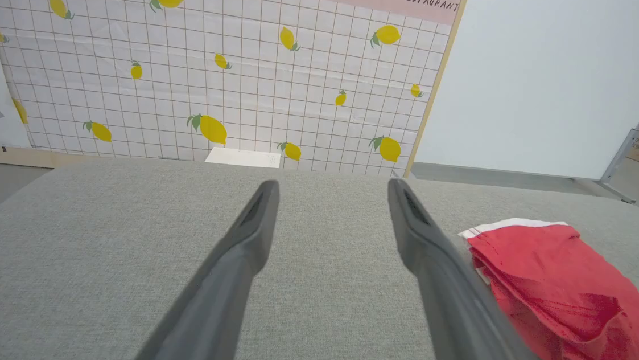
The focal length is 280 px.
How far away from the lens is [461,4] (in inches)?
29.52

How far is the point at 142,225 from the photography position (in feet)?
0.933

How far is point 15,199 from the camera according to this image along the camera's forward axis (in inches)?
11.96

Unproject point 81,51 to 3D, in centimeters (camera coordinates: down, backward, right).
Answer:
(-34.6, -72.0, -64.3)

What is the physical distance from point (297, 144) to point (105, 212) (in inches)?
26.22

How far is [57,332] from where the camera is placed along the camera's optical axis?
188 millimetres

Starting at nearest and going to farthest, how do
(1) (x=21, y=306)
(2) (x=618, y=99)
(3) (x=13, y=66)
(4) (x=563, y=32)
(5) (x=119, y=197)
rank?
(1) (x=21, y=306) < (5) (x=119, y=197) < (3) (x=13, y=66) < (4) (x=563, y=32) < (2) (x=618, y=99)

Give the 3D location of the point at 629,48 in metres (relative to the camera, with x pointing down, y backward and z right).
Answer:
(-0.513, -1.000, 1.213)

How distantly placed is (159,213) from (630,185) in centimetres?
224.7

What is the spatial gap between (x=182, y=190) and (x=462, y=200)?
39.0 cm

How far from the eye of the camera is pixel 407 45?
2.597ft

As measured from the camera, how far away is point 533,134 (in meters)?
1.169

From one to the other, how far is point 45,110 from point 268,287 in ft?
3.269

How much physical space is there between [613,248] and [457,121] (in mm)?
827

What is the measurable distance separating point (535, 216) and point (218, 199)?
0.444 meters

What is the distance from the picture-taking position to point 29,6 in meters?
0.649

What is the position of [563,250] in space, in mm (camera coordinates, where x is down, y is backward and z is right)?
(69, -266, 237)

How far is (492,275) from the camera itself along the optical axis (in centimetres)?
24.2

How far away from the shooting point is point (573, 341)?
0.617ft

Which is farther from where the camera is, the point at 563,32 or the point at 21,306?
the point at 563,32

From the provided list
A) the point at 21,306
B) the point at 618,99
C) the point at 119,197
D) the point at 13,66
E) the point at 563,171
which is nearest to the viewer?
the point at 21,306

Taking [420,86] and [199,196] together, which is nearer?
[199,196]

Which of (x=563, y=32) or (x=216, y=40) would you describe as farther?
(x=563, y=32)
